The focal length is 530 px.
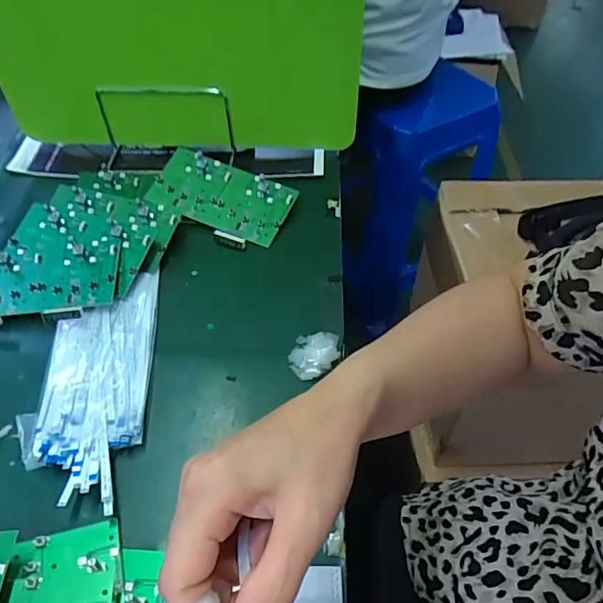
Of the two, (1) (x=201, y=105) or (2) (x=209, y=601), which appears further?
(1) (x=201, y=105)

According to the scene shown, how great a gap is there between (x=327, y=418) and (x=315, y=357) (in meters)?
0.210

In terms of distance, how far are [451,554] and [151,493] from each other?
239mm

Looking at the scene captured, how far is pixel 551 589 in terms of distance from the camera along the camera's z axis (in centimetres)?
31.6

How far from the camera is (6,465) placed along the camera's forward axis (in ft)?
1.330

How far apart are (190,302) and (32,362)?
15.0cm

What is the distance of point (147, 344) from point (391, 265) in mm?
951

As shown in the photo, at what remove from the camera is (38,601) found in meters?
0.313

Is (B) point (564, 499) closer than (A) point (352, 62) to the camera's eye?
Yes

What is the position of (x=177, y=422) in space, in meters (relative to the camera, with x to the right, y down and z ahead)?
(-0.102, 0.100, 0.425)

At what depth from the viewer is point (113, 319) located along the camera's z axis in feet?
1.629

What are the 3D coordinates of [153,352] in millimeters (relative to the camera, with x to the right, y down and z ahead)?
(-132, 47, 469)

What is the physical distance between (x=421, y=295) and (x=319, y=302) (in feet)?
1.474

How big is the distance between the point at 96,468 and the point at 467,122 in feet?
3.390

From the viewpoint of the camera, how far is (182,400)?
1.441 ft

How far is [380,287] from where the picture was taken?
4.554ft

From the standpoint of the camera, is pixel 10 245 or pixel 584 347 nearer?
pixel 584 347

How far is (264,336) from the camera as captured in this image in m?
0.489

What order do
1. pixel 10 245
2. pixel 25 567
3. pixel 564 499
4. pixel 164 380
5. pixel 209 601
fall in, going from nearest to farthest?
pixel 209 601 → pixel 25 567 → pixel 564 499 → pixel 164 380 → pixel 10 245

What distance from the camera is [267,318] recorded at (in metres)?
0.502

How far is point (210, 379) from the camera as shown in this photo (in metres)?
0.453

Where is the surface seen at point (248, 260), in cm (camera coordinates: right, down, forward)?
(-5.4, -4.0, 55.3)

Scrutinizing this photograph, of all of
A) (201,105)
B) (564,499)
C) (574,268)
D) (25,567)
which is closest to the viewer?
(574,268)
